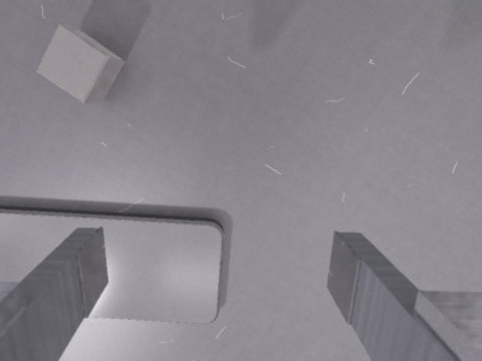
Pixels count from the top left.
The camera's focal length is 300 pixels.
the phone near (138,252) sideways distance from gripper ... 2 inches left
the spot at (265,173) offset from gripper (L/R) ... 1 inch right
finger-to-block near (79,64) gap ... 4 inches
